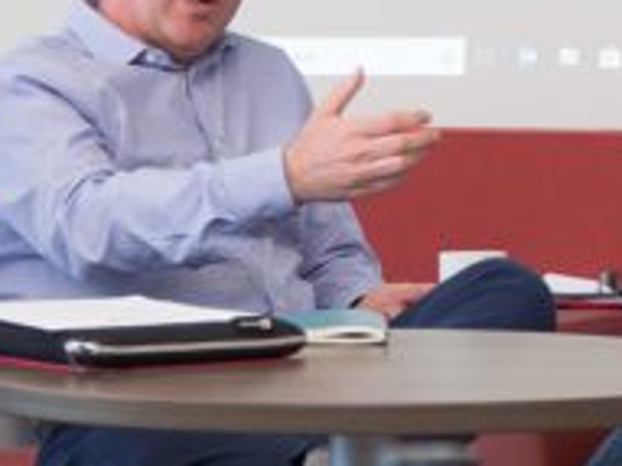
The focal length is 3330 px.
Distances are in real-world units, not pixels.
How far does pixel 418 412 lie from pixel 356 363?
40cm

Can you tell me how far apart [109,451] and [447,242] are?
1.45 metres

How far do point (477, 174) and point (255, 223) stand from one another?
108 cm

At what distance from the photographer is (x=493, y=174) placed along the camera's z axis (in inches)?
196

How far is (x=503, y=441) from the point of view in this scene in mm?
4312

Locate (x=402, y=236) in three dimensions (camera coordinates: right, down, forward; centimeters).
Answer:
(14, 0, 501)

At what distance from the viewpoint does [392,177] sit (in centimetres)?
346

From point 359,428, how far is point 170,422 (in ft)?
0.51

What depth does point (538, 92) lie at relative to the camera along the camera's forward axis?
5.22 meters

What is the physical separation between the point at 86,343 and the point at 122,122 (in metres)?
1.19

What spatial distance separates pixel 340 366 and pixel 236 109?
4.06 feet

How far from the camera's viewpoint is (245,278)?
12.9ft

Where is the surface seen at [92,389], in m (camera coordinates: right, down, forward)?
(-0.17, 0.13, 2.72)

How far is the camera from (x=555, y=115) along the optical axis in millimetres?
5223

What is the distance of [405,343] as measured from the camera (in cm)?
318

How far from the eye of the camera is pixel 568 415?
262 cm

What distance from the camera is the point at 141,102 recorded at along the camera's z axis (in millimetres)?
4030

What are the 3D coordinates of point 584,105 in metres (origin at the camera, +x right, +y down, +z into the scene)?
(0.43, -0.20, 5.20)
